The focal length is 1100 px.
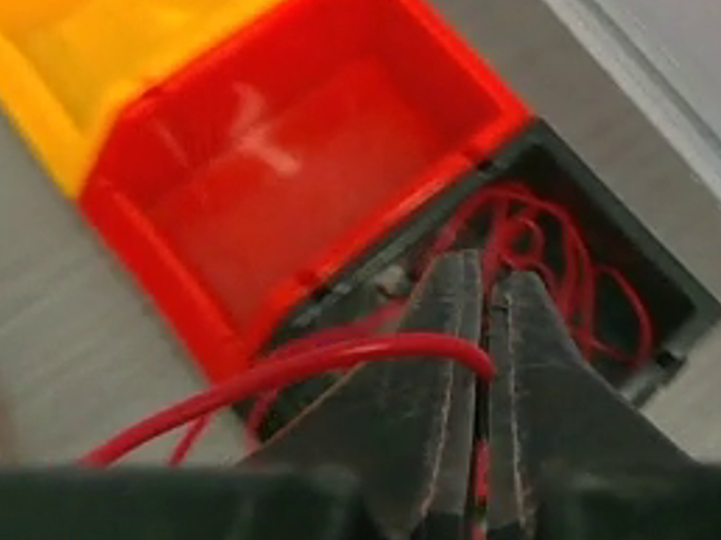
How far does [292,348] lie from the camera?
0.461 m

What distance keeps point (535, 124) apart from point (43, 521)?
0.452 meters

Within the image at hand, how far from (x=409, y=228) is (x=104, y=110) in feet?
0.479

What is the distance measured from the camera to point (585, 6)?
0.626m

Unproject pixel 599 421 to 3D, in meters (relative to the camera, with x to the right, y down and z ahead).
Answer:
(0.020, 0.013, 0.092)

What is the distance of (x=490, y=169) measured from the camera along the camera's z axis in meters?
0.468

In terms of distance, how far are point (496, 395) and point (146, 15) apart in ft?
1.758

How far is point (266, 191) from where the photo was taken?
0.557 m

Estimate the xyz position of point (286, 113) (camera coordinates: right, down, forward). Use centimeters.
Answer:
(-3.7, -8.1, 57.0)

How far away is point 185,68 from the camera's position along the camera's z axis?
0.498 m

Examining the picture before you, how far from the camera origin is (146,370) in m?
0.535

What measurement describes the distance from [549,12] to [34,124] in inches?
10.61

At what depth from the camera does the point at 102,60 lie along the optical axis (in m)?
0.589

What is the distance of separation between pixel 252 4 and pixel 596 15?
0.220 meters

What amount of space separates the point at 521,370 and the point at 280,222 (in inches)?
17.82

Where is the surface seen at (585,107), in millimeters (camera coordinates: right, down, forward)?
(119, -85, 563)

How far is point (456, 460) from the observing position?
0.086m

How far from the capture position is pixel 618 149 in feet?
1.817
